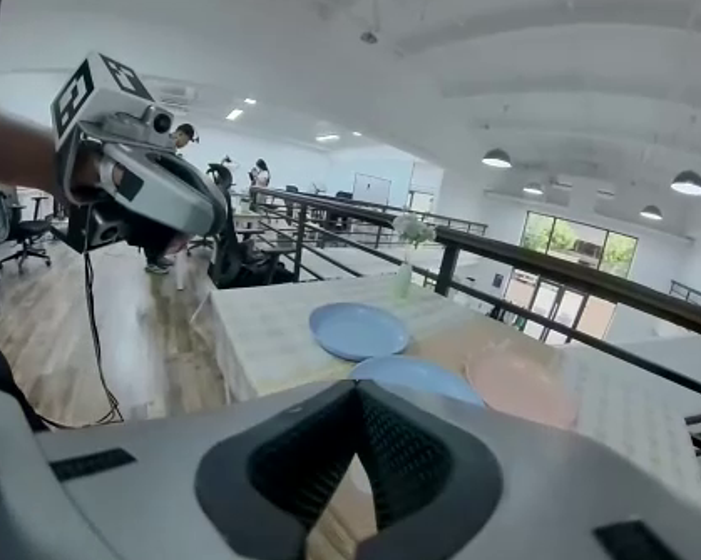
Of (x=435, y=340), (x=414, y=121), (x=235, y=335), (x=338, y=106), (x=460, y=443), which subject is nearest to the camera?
(x=460, y=443)

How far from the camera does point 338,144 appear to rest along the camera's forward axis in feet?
16.632

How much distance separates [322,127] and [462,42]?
3176mm

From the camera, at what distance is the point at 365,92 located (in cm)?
331.3

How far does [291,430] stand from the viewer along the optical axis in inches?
2.86

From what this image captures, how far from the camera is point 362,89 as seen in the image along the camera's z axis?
3.254 m

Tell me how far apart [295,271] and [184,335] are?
1.026 m

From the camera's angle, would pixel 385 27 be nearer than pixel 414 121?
Yes

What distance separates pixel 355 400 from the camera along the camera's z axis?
4.06 inches

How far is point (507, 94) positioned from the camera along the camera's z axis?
9.621 ft

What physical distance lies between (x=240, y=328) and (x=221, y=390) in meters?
0.971

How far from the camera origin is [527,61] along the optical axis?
7.023 ft

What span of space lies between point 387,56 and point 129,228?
14.165 feet

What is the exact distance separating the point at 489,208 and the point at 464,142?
66.23 inches

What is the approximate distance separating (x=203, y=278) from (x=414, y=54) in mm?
4182

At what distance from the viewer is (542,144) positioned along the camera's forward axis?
3712 millimetres

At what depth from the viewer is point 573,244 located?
4115 millimetres

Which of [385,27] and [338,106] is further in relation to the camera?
[338,106]

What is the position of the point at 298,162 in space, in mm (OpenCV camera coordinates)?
(-1124, -2481, 4994)

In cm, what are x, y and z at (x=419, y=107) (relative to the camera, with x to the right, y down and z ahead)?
(122.2, -307.8, 383.7)

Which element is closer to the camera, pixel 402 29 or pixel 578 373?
pixel 578 373

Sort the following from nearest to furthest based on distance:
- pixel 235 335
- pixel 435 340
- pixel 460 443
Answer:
pixel 460 443 < pixel 235 335 < pixel 435 340

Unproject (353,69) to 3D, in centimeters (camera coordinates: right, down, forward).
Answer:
(2.6, -303.1, 294.3)
